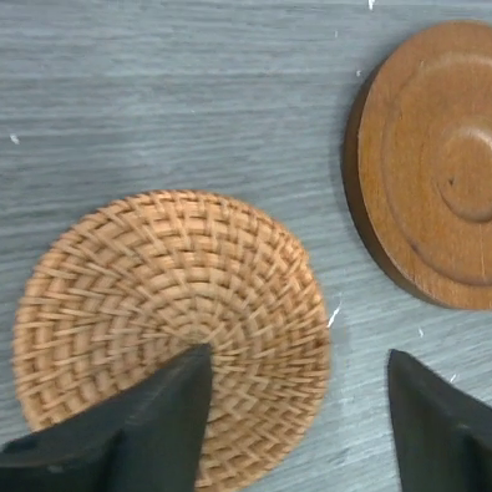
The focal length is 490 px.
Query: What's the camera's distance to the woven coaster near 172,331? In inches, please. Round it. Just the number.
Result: 6
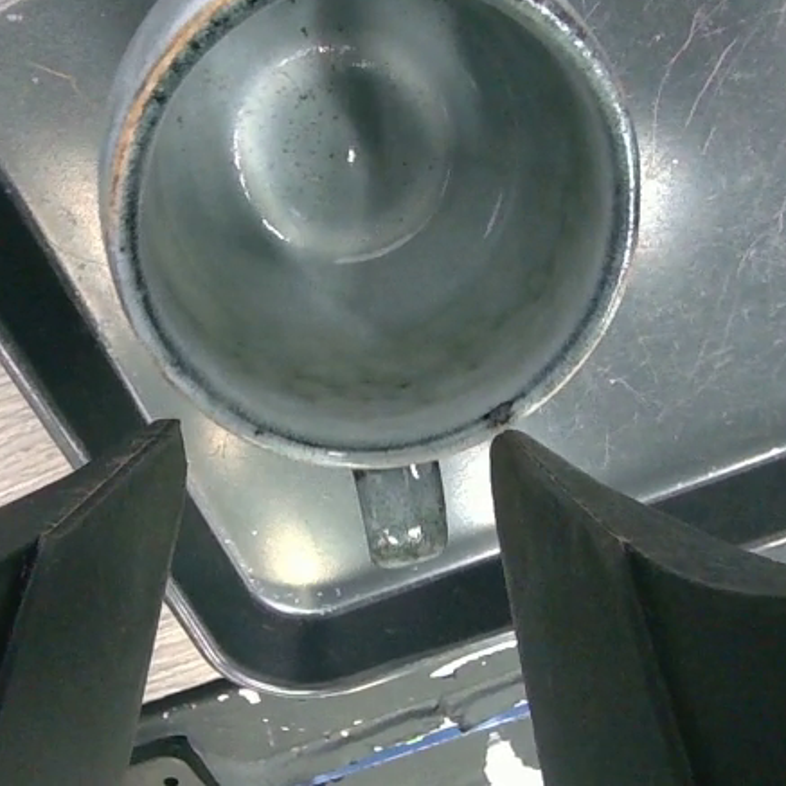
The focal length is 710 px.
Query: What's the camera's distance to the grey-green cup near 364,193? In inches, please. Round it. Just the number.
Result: 7
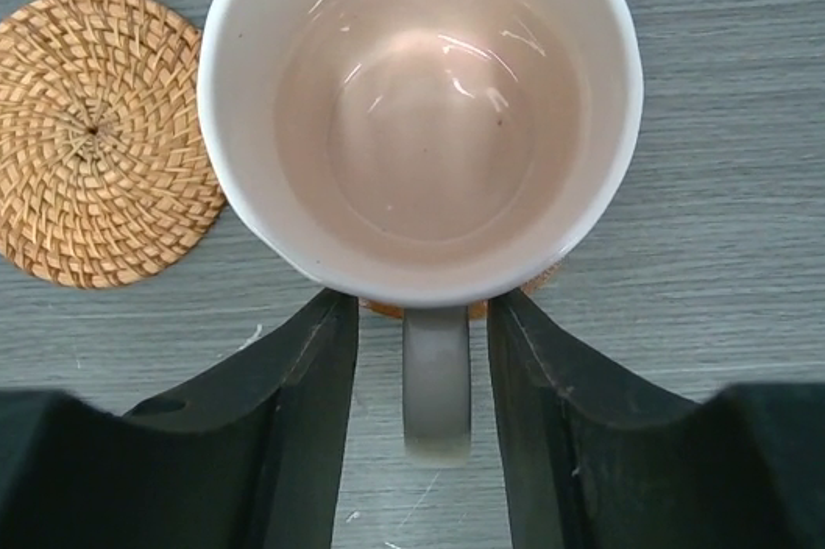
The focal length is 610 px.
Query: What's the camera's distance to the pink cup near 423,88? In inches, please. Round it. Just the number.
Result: 6
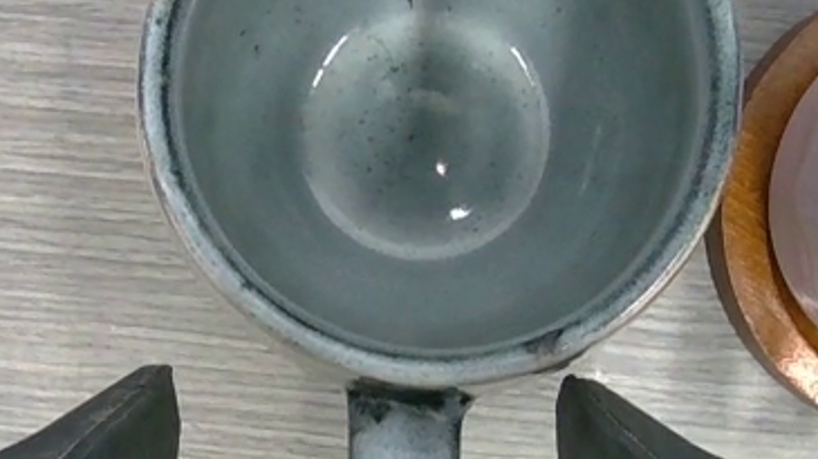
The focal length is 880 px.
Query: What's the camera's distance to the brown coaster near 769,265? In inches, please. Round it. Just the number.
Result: 8
